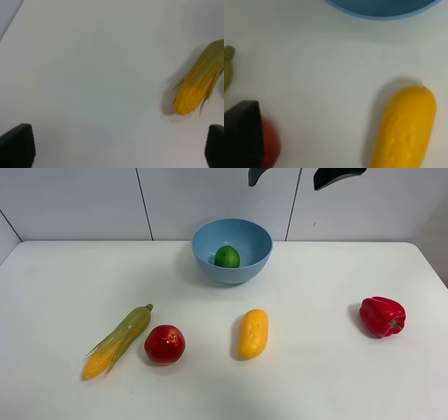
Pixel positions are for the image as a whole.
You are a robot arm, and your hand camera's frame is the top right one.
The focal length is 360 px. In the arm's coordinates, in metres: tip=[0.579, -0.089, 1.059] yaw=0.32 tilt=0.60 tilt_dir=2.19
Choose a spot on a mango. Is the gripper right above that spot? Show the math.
Mango: at (403, 132)
Where the gripper would land: (438, 113)
Gap right in the picture ~ -0.033 m
Gap up in the picture ~ -0.018 m
Picture right, in the arm's axes = (cos(yaw), sin(yaw)) = (cos(0.32), sin(0.32)) = (0.949, 0.315)
Picture up, in the arm's axes = (-sin(yaw), cos(yaw)) = (-0.315, 0.949)
Move = gap right * picture right + gap up * picture up = -0.033 * (0.949, 0.315) + (-0.018) * (-0.315, 0.949) = (-0.026, -0.027) m
Target = tip + move = (0.579, -0.089) + (-0.026, -0.027) = (0.553, -0.116) m
Length of the move = sqrt((-0.026)**2 + (-0.027)**2) = 0.037 m
Lined up (within 0.02 m)? 0.037 >= 0.02, so no
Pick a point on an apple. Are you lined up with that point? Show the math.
Apple: at (270, 147)
Where the gripper would land: (438, 113)
Gap right in the picture ~ -0.180 m
Gap up in the picture ~ -0.035 m
Picture right, in the arm's axes = (cos(yaw), sin(yaw)) = (cos(0.32), sin(0.32)) = (0.949, 0.315)
Picture up, in the arm's axes = (-sin(yaw), cos(yaw)) = (-0.315, 0.949)
Move = gap right * picture right + gap up * picture up = -0.180 * (0.949, 0.315) + (-0.035) * (-0.315, 0.949) = (-0.160, -0.090) m
Target = tip + move = (0.579, -0.089) + (-0.160, -0.090) = (0.419, -0.179) m
Length of the move = sqrt((-0.160)**2 + (-0.090)**2) = 0.184 m
Lined up (within 0.02 m)? 0.184 >= 0.02, so no
